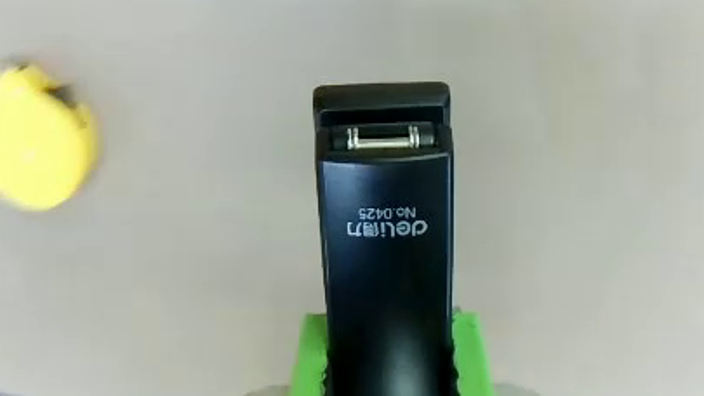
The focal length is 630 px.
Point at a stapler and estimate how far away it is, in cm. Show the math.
Location: (385, 289)
Edges: (325, 305), (450, 300)
Apparent size = sqrt((450 - 325)^2 + (305 - 300)^2) = 125 px
True size ≈ 2.4 cm
Distance = focal length * true size / apparent size = 630 * 2.4 / 125 = 12.1 cm
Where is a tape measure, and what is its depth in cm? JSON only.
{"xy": [33, 138], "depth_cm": 25.6}
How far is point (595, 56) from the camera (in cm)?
27.3
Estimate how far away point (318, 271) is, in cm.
31.3
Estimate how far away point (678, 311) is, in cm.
33.4
